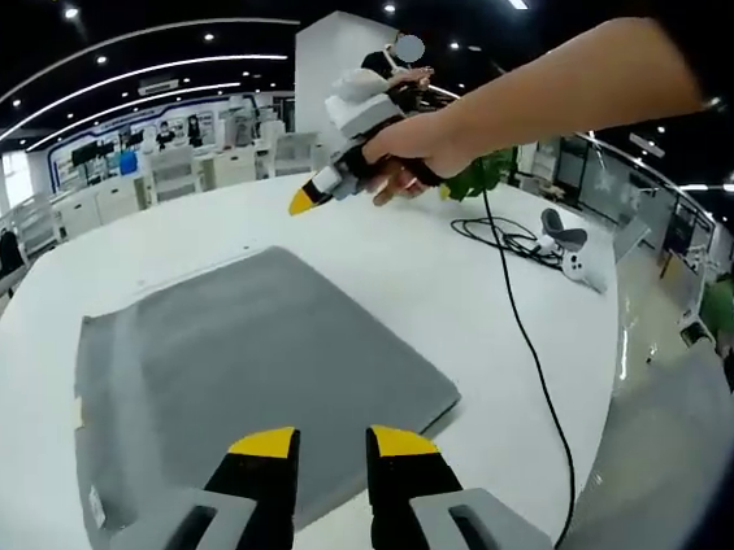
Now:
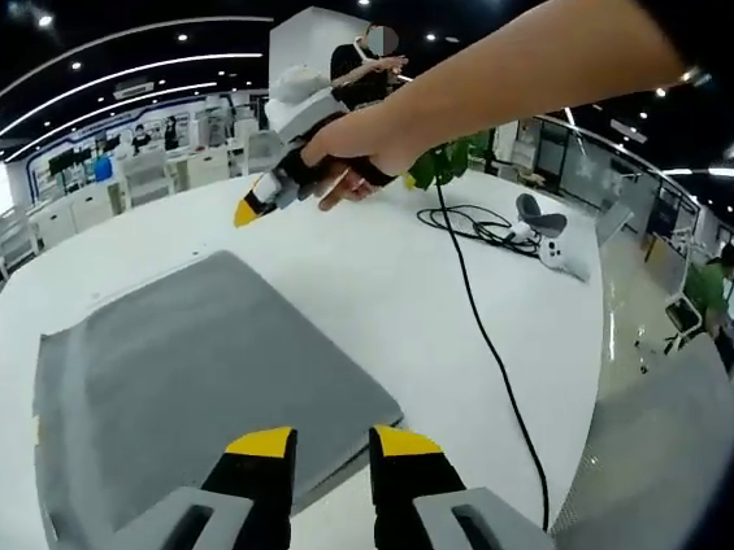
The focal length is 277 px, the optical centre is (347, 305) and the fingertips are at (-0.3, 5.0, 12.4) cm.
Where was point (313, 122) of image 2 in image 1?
[375, 122]
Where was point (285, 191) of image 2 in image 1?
[343, 183]
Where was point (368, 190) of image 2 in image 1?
[419, 189]
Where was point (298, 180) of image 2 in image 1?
[357, 175]
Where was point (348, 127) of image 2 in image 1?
[408, 130]
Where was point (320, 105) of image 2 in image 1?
[381, 107]
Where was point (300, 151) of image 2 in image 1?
[362, 148]
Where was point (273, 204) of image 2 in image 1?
[330, 195]
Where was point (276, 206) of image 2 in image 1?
[332, 197]
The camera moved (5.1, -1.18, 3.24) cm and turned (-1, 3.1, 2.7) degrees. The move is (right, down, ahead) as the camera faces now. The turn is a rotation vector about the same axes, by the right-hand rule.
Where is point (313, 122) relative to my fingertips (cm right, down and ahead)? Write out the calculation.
In image 1: (375, 122)
Lens distortion: too large to triangulate
Depth ≈ 21.9 cm
Right of the camera ≈ -3.2 cm
Down from the camera ≈ -17.4 cm
From the fingertips = (right, down, depth) − fingertips = (-3.2, -17.4, 21.9) − (-0.3, 5.0, 12.4) = (-2.9, -22.4, 9.5) cm
Between the fingers? no
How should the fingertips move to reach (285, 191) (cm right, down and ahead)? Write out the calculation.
In image 1: (343, 183)
Lens distortion: too large to triangulate
Depth ≈ 27.0 cm
Right of the camera ≈ -6.6 cm
Down from the camera ≈ -12.1 cm
From the fingertips = (right, down, depth) − fingertips = (-6.6, -12.1, 27.0) − (-0.3, 5.0, 12.4) = (-6.3, -17.1, 14.6) cm
Between the fingers? no
